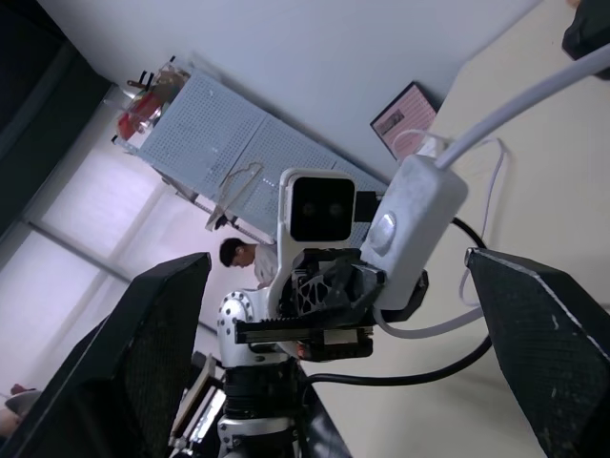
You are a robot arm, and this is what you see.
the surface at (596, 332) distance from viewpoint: 6 cm
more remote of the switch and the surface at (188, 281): The switch
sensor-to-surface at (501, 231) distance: 39 cm
